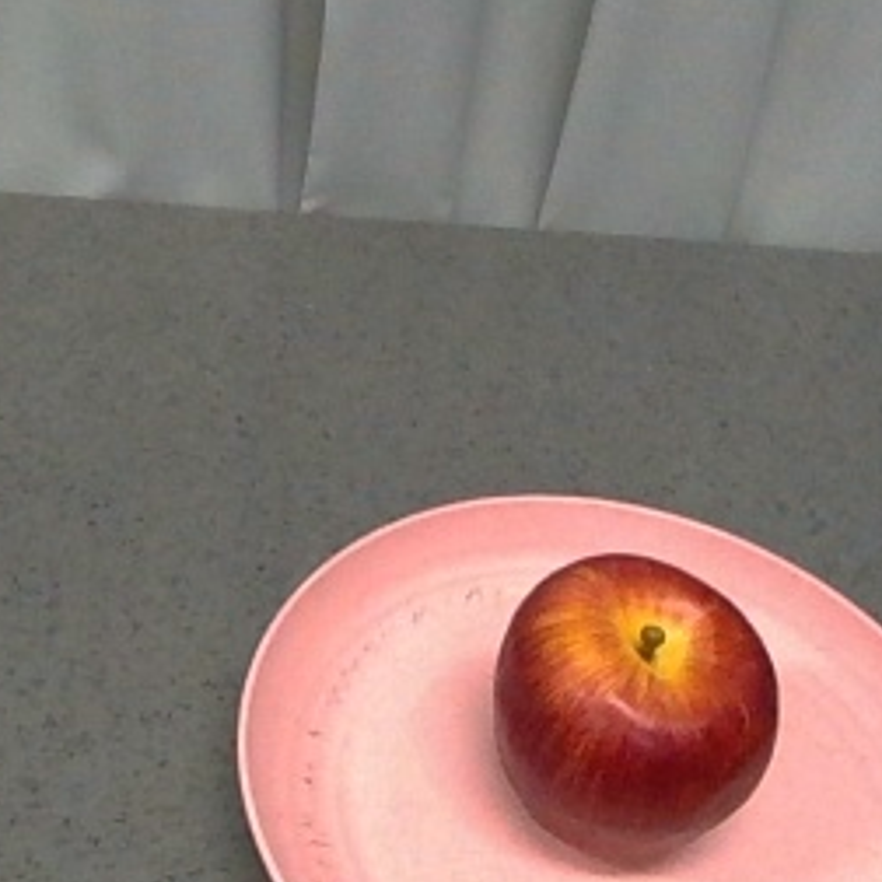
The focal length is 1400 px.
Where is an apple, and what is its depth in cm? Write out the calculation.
Position in the image: (635, 701)
Edge pixels: (559, 573), (702, 830)
Apparent span = √((702 − 559)² + (830 − 573)²) = 294 px
Actual span ≈ 7.8 cm
Distance from the camera = focal length × actual span ÷ apparent span = 1400 × 7.8 ÷ 294 = 37.1 cm
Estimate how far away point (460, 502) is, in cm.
55.1
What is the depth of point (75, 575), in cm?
50.3
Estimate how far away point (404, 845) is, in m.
0.41
